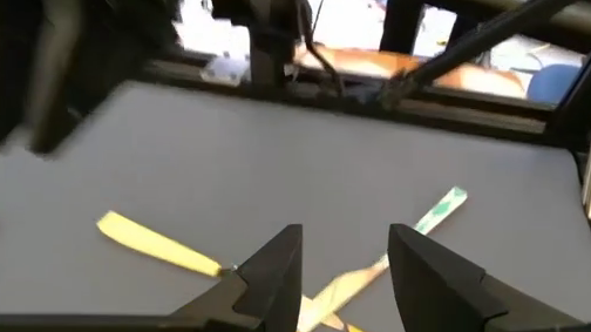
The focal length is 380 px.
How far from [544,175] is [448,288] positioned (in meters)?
0.41

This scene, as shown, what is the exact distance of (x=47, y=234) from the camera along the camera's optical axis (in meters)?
0.33

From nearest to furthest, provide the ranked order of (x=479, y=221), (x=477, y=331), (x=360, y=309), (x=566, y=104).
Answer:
(x=477, y=331) < (x=360, y=309) < (x=479, y=221) < (x=566, y=104)

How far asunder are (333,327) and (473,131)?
29.7 cm

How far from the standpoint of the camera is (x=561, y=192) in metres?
0.38

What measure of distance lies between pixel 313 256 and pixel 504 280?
0.528ft

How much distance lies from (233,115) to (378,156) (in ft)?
0.58

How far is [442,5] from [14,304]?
0.75 metres

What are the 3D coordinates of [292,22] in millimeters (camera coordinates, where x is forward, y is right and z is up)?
(409, -3, 153)

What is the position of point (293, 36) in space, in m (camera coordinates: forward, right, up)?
(0.427, -0.002, 0.144)

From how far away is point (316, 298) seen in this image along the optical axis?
0.952 ft

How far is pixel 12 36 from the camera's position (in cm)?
17.2

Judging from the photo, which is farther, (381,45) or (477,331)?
(381,45)

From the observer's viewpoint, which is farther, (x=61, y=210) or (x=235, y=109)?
(x=235, y=109)

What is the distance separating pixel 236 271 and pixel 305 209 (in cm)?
28.4

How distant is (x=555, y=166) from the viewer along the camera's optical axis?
1.349 feet

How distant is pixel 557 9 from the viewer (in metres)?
0.35

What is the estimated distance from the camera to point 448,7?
2.267 ft

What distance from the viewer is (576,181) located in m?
0.39

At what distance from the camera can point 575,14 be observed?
56.9cm

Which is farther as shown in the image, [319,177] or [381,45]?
[381,45]

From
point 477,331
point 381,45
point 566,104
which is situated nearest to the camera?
point 477,331

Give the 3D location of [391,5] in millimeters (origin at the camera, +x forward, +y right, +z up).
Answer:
(755, 191, 321)
